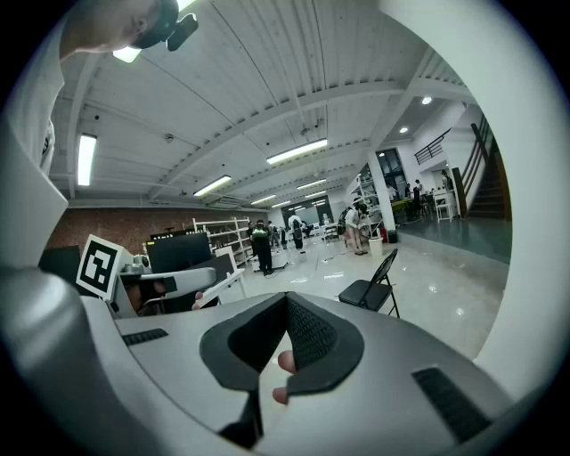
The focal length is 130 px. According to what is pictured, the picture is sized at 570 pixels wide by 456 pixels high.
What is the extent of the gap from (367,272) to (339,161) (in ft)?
12.857

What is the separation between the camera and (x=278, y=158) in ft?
8.050

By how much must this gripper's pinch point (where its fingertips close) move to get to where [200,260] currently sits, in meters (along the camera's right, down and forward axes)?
(-0.835, 0.270, 1.051)

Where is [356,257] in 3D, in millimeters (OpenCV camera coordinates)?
(1692, 754, 3065)

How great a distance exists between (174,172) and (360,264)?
4.416 metres

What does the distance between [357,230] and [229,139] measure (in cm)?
334.5

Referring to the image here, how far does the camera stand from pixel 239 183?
410.2 cm

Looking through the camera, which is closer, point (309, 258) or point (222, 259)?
point (222, 259)

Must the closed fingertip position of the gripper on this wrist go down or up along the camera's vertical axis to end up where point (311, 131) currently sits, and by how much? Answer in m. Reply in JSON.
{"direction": "up", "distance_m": 2.005}

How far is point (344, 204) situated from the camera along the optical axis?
17.550 feet

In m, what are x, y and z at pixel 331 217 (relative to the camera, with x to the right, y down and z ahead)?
(1.860, -0.398, 5.544)

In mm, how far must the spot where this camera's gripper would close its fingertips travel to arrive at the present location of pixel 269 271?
3742

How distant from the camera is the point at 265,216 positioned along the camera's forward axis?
19.154ft

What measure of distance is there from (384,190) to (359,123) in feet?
6.586

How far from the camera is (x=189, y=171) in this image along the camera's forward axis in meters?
2.585

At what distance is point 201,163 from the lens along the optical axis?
248.5cm

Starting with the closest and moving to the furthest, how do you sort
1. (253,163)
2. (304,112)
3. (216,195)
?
(304,112) < (253,163) < (216,195)

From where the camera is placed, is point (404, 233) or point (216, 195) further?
point (216, 195)

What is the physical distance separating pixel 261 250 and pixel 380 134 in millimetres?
4066

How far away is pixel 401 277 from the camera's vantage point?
1.624m

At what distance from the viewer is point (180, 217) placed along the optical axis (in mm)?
3665

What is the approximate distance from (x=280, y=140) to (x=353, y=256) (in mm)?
3242

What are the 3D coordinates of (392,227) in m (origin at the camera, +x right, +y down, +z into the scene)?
(3.009, 0.011, 3.323)

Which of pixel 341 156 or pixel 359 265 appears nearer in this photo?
pixel 359 265

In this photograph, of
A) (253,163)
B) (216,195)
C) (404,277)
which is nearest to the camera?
(404,277)

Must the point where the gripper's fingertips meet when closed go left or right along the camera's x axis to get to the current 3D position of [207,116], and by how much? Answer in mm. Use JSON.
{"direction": "left", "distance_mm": 1130}

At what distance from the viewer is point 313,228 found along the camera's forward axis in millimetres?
5735
